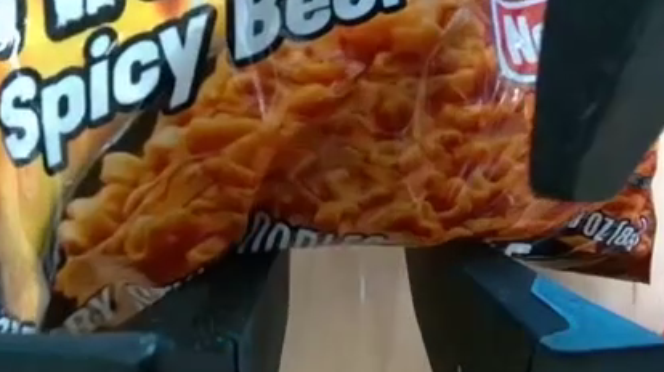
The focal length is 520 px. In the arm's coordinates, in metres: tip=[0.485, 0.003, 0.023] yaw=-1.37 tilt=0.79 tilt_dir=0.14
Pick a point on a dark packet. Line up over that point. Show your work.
Dark packet: at (294, 116)
Where the gripper would land: (346, 227)
Offset right in the image ≈ -0.014 m
Offset up in the image ≈ 0.003 m
Image right, in the arm's axes = (cos(yaw), sin(yaw)) = (cos(-1.37), sin(-1.37)) = (0.199, -0.980)
Image up, in the arm's axes = (-sin(yaw), cos(yaw)) = (0.980, 0.199)
Move = offset right × image right + offset up × image up = -0.014 × (0.199, -0.980) + 0.003 × (0.980, 0.199) = (0.000, 0.014) m
New position = tip + move = (0.485, 0.003) + (0.000, 0.014) = (0.485, 0.017) m
Length of the move = √(0.000² + 0.014²) = 0.014 m
Lined up before moving (within 0.02 m)? 0.014 < 0.02, so yes
